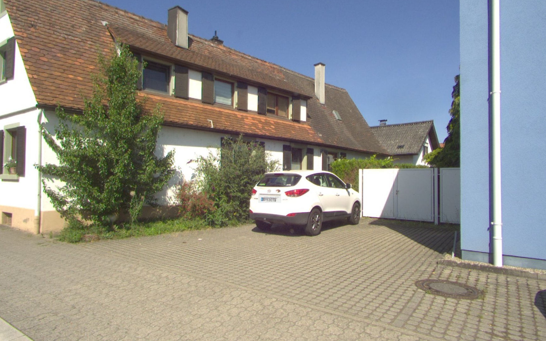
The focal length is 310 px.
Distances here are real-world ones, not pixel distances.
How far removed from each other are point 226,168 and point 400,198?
6.39m

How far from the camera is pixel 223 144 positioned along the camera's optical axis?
11.3 metres

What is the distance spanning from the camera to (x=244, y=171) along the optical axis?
1003cm

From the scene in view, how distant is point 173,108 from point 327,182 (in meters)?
5.65

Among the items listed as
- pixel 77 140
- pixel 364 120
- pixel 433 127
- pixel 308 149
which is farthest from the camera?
pixel 433 127

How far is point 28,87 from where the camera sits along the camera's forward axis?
27.7ft

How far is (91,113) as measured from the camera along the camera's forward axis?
7.67m

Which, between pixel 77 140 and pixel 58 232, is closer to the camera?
pixel 77 140

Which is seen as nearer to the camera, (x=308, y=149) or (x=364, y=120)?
(x=308, y=149)

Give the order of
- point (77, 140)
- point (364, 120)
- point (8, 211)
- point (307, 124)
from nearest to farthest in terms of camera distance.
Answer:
point (77, 140)
point (8, 211)
point (307, 124)
point (364, 120)

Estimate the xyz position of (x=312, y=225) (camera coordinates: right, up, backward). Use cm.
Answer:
(100, -132, -776)

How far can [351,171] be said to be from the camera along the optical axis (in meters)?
12.3

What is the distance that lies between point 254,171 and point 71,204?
530cm

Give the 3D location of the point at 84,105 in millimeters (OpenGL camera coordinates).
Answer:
(-5016, 1668, -8094)

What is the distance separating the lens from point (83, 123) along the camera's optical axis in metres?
7.62

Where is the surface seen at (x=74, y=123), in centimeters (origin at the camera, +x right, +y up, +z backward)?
(-531, 121, -811)

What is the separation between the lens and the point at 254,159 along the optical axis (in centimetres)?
1037

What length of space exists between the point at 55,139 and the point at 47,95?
1.07m

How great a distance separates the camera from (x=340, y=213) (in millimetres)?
9022

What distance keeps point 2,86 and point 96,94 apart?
163 inches

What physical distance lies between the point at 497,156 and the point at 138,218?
8.70 m

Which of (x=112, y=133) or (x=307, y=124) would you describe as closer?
(x=112, y=133)

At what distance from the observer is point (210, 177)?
9579 millimetres
